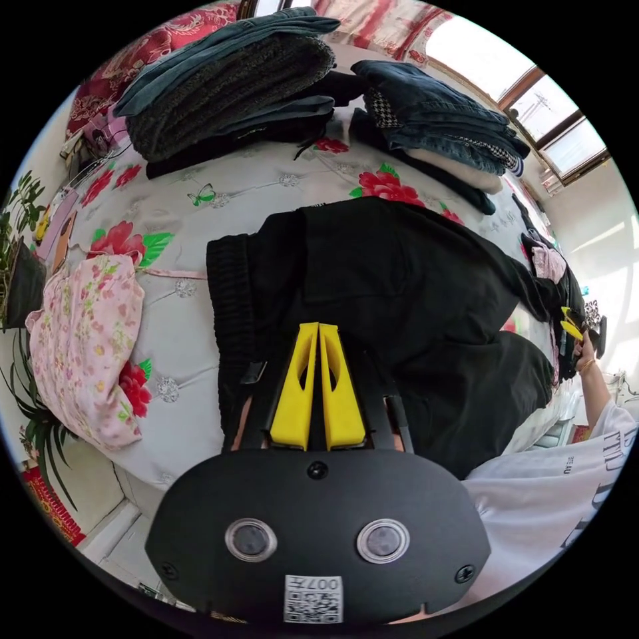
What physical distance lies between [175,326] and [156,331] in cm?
4.0

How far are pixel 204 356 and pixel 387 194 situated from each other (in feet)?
1.597

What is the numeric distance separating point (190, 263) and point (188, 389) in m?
0.200

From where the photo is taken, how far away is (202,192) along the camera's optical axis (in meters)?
0.274

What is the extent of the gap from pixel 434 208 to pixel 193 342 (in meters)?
0.612

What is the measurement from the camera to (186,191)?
26.7 cm

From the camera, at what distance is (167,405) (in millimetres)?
219

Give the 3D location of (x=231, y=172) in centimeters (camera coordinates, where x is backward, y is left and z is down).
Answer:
(-29.1, 19.4, -32.3)

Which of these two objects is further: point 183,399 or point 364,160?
point 364,160

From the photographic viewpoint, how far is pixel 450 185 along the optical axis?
41.3 cm

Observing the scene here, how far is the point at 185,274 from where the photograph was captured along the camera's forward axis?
0.251 meters

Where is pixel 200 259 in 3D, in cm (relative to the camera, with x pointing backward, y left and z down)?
(-26.0, 20.2, -10.9)

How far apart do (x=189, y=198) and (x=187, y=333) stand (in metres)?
0.273

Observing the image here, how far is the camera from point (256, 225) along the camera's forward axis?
11.29 inches

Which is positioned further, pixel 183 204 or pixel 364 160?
pixel 364 160

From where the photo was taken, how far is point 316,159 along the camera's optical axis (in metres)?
0.337

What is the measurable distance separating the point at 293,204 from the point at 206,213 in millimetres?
165

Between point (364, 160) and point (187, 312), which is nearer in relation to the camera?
point (187, 312)

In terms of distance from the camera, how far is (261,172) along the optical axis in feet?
0.999

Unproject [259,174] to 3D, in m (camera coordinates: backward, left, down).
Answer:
(-0.303, 0.130, -0.312)

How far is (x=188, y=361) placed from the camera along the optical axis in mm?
238
